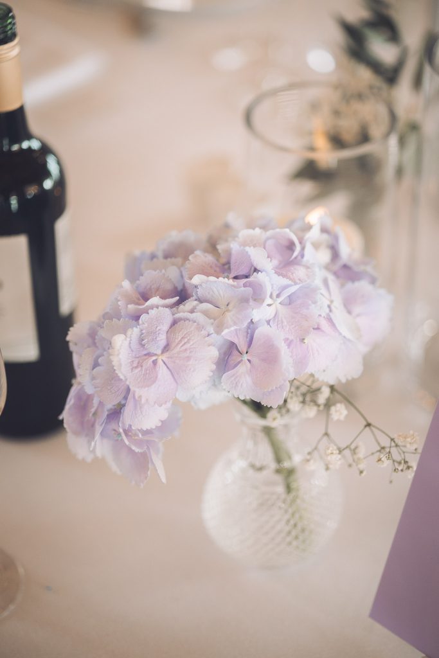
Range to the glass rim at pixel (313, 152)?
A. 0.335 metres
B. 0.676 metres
B. 0.676 metres
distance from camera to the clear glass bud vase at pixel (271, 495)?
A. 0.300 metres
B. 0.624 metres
B. 0.624 metres
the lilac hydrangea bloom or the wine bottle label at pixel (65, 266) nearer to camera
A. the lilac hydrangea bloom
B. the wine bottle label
A. the lilac hydrangea bloom
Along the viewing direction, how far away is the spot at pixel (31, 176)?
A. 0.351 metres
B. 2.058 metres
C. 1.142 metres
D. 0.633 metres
D. 0.633 metres
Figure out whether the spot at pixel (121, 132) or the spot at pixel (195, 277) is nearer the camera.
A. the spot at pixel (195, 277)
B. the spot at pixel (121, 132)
A. the spot at pixel (195, 277)
